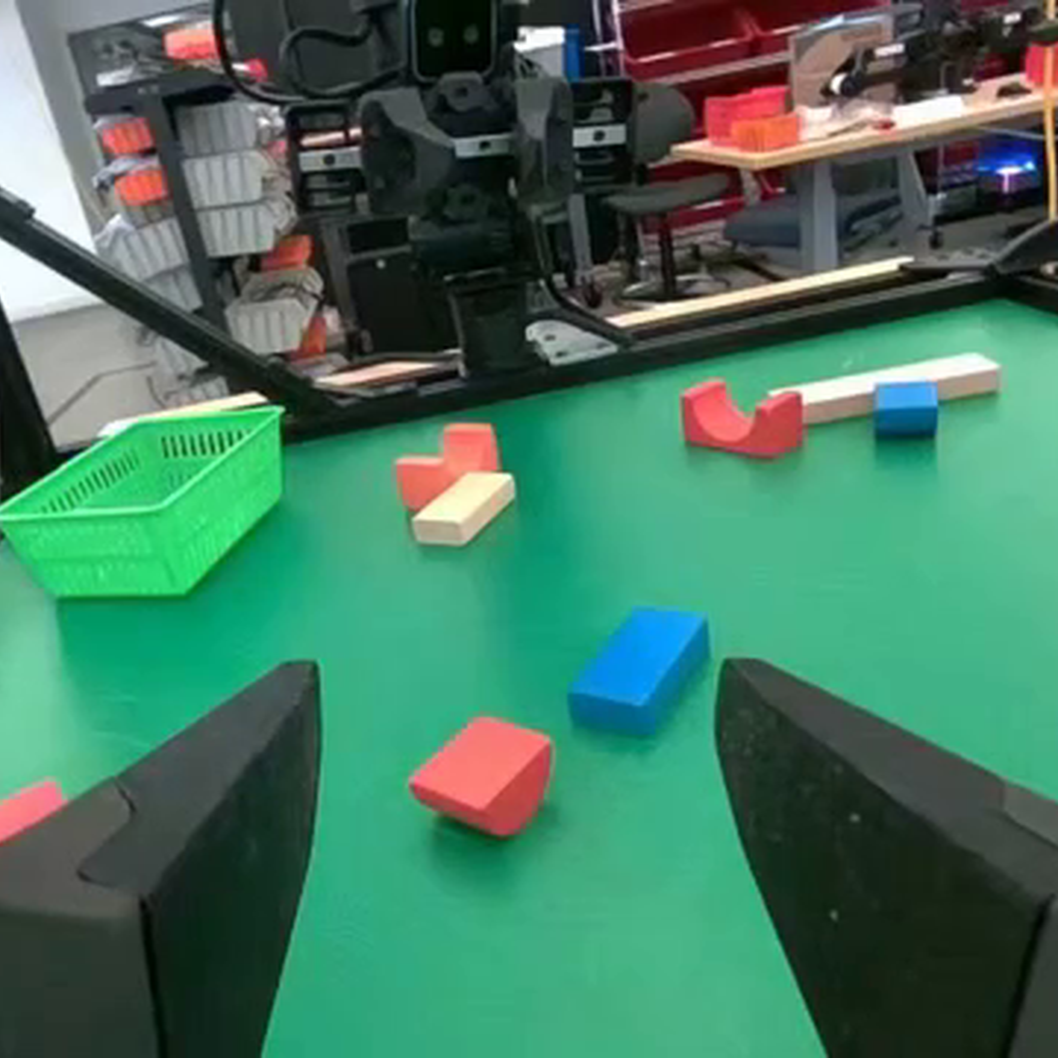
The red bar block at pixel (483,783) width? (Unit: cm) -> The red bar block at pixel (483,783): about 4cm.
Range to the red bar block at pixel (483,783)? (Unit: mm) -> Roughly 290mm.
